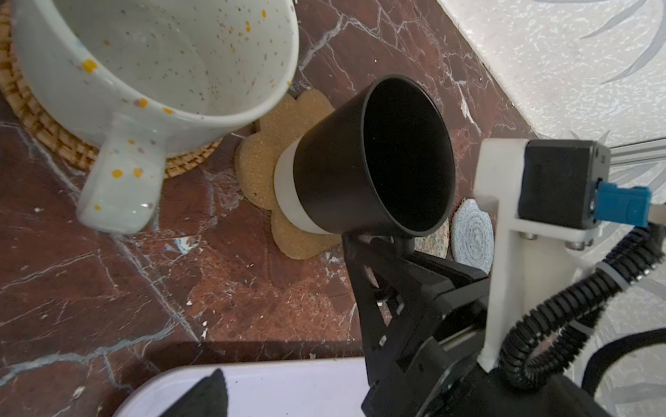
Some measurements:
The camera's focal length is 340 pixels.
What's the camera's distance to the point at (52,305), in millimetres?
Close to 185 millimetres.
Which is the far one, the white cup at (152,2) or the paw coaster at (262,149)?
Looks like the paw coaster.
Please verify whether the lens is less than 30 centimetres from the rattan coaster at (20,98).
Yes
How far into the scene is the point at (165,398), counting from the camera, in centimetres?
Approximately 20.8 centimetres.
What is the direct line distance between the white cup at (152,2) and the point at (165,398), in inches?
I get 8.1 inches.
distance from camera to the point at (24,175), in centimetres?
The point at (24,175) sits about 18.3 centimetres away.
